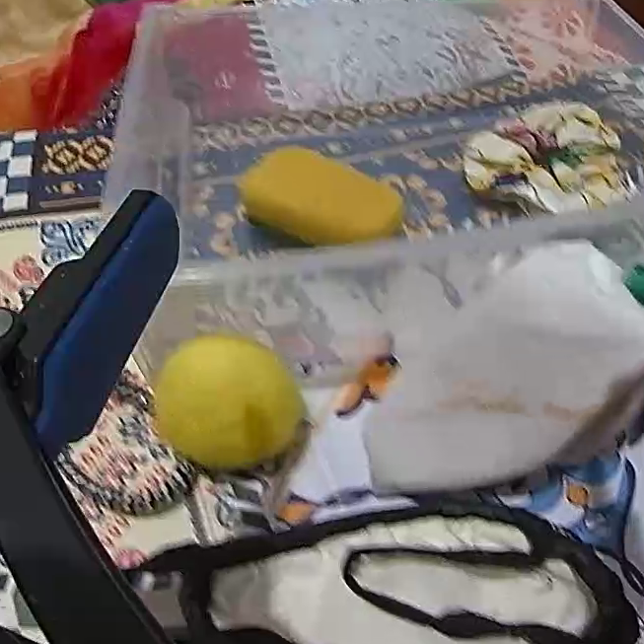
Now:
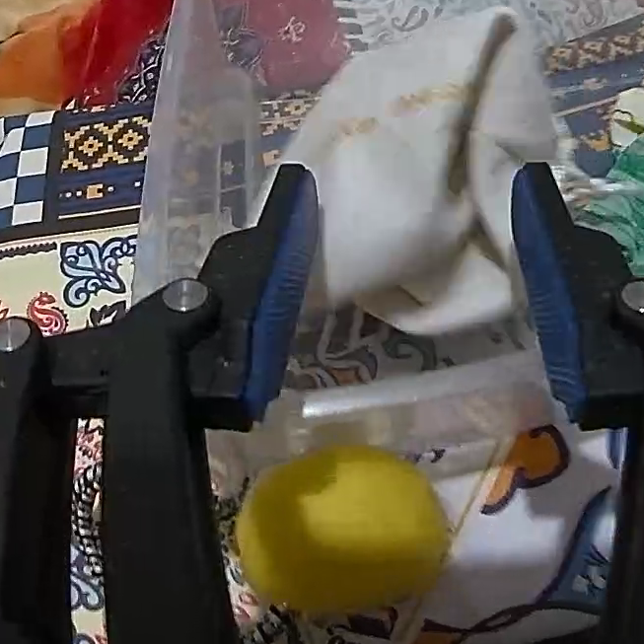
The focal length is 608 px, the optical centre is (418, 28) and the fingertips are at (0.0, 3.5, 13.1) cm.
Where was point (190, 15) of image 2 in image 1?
[145, 66]
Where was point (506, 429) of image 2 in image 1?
[358, 357]
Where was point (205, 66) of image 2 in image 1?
[155, 104]
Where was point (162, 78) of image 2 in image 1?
[120, 114]
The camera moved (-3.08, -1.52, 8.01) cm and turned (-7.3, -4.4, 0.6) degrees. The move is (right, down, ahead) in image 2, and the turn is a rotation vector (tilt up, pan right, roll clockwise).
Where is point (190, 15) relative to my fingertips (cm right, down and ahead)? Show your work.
Same point in image 1: (145, 66)
Lens distortion: too large to triangulate
Depth ≈ 16.9 cm
Right of the camera ≈ -6.7 cm
Down from the camera ≈ -0.4 cm
From the fingertips = (right, down, depth) − fingertips = (-6.7, -0.4, 16.9) − (0.0, 3.5, 13.1) = (-6.7, -3.9, 3.8) cm
Is that point where the fingertips would close? no
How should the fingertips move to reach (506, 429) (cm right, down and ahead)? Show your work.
Same point in image 1: (358, 357)
Lens distortion: too large to triangulate
Depth ≈ 13.7 cm
Right of the camera ≈ 2.4 cm
Down from the camera ≈ 10.8 cm
From the fingertips = (right, down, depth) − fingertips = (2.4, 10.8, 13.7) − (0.0, 3.5, 13.1) = (2.4, 7.3, 0.6) cm
Is that point where the fingertips would close? no
